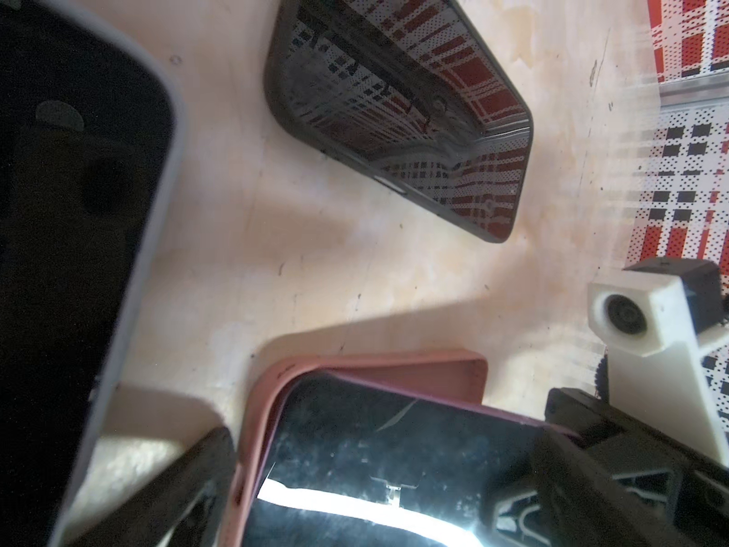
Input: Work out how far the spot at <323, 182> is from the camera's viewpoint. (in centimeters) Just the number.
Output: 10.6
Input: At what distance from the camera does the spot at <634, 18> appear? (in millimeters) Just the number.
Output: 313
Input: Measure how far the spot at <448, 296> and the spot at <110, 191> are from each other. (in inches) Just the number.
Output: 5.7
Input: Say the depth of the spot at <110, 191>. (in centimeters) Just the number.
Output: 6.4
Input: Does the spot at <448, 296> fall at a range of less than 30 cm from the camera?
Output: Yep.
